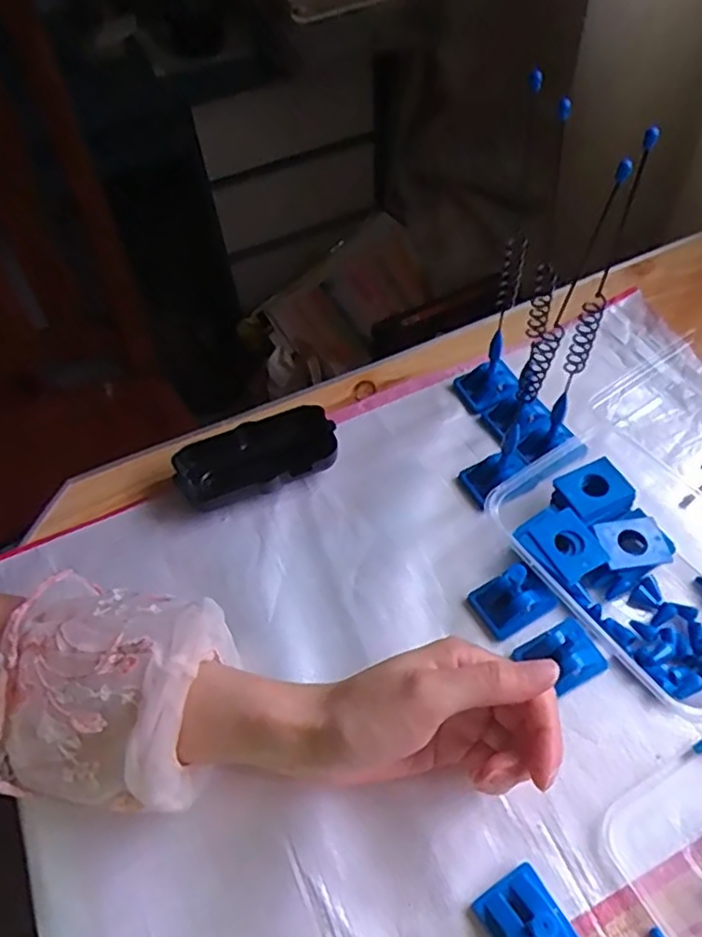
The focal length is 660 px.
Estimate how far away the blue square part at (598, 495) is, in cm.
42.5
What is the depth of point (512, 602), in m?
0.38
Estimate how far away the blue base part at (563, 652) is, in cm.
37.3
